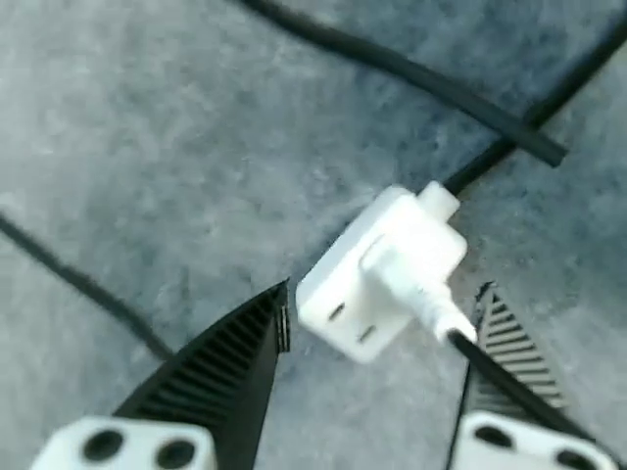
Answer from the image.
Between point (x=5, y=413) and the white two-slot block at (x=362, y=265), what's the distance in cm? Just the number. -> 29.4
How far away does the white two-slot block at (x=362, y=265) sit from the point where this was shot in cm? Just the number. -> 14.1
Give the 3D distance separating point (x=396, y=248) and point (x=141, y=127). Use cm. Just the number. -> 11.6
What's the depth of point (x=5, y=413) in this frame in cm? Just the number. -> 29.7
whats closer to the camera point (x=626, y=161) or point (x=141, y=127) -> point (x=626, y=161)
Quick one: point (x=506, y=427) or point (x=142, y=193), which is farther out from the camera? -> point (x=142, y=193)
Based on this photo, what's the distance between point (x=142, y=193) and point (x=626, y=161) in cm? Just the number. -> 17.7
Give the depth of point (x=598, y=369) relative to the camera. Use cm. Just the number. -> 15.2
